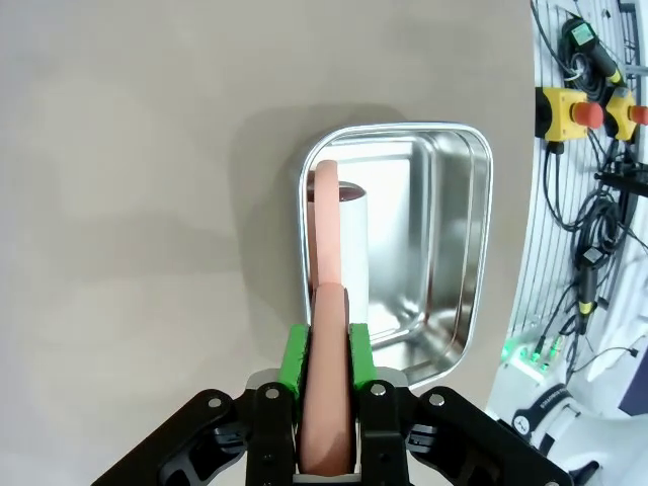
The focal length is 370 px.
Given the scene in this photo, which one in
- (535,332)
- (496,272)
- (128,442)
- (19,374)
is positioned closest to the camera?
(19,374)

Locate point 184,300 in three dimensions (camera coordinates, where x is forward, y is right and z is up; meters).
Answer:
(0.228, -0.091, -0.034)

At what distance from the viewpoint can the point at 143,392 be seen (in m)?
0.239

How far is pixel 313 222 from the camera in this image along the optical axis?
0.191 metres

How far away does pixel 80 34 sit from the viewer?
0.493 ft

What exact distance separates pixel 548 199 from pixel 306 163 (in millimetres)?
527

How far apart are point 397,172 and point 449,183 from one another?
0.124ft

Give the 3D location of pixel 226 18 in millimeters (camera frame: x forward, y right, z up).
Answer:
(179, -56, 133)

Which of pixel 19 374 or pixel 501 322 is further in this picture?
pixel 501 322

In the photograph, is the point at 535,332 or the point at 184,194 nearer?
the point at 184,194

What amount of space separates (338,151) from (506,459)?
196 mm

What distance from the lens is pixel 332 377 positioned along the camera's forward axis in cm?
12.0

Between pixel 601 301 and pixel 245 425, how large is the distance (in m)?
0.911

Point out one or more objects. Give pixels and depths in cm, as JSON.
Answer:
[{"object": "handle", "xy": [327, 405], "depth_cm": 10.9}, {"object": "pan", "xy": [476, 253], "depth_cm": 23.6}]

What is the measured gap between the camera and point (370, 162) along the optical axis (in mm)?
241

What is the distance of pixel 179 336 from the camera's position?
23.5 cm

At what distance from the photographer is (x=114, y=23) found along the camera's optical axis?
156mm

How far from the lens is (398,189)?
0.843 feet
